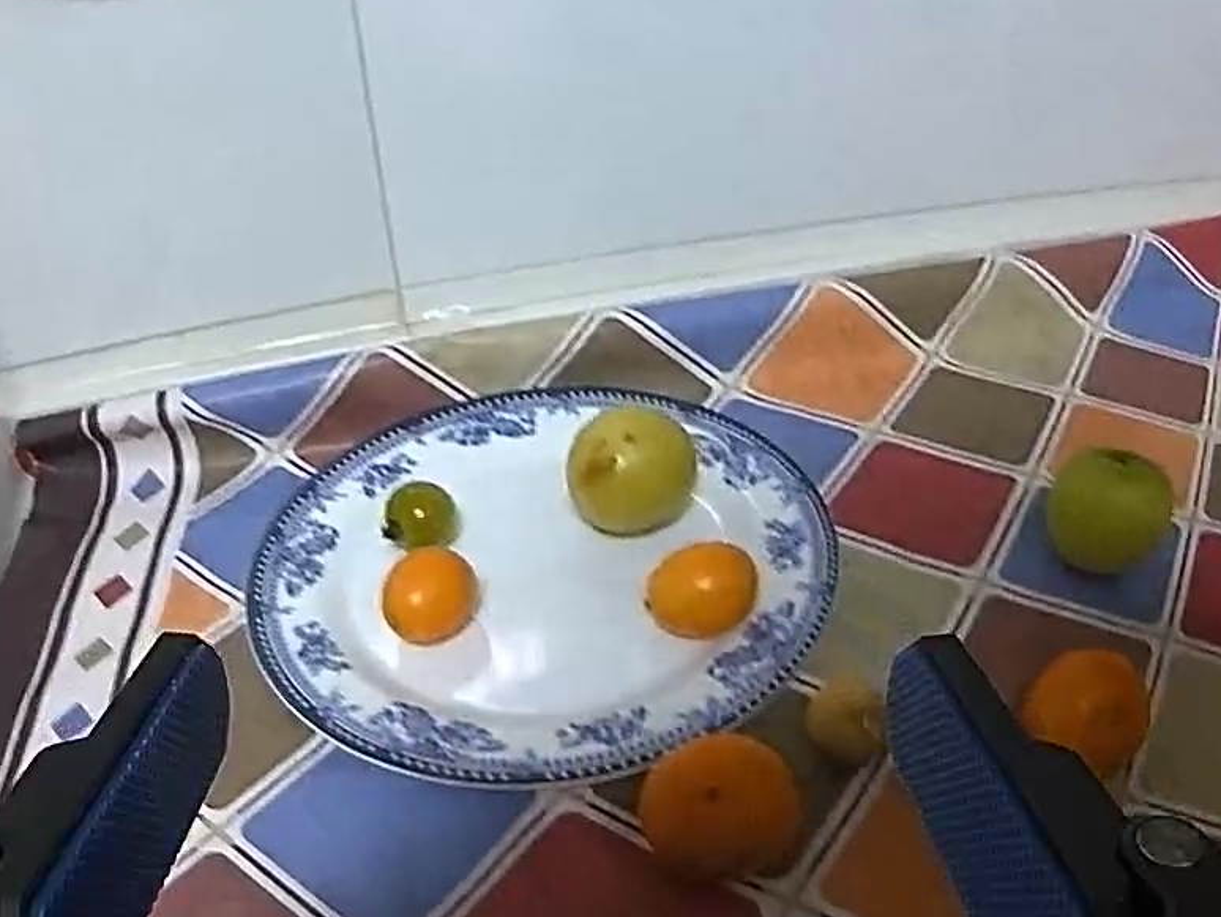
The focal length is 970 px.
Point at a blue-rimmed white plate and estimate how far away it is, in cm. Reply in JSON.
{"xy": [316, 655], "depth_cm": 31.7}
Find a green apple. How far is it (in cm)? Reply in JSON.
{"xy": [1108, 509], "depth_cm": 30.3}
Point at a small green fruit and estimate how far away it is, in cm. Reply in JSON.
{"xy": [418, 513], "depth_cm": 36.5}
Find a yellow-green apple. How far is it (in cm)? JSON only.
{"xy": [631, 472], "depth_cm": 35.0}
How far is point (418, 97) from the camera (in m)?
0.41
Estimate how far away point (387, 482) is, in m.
0.41
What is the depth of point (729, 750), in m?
0.24
